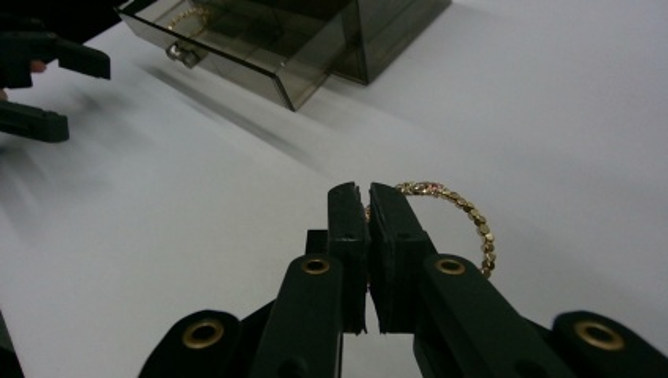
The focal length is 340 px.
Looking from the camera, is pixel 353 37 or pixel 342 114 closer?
pixel 353 37

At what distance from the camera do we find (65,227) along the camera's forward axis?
248 millimetres

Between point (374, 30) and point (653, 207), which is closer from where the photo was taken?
point (653, 207)

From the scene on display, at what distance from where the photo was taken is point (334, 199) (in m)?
0.095

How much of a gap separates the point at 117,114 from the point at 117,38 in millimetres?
164

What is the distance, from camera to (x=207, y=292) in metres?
0.195

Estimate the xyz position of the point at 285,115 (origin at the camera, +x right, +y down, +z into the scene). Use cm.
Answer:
(-3.7, -5.8, 27.1)

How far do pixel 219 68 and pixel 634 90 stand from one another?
277 mm

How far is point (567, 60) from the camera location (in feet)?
0.799

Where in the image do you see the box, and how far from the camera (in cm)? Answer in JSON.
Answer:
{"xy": [260, 48], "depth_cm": 32.0}

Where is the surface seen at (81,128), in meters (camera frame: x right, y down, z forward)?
(-0.237, -0.057, 0.320)

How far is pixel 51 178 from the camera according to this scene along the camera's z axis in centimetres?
28.5

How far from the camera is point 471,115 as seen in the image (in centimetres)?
23.2

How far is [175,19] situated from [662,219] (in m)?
0.420

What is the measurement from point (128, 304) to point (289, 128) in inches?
6.15

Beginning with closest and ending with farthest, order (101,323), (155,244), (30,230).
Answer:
(101,323) < (155,244) < (30,230)

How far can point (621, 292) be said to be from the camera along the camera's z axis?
15.3cm

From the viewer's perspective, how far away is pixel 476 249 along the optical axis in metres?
0.178
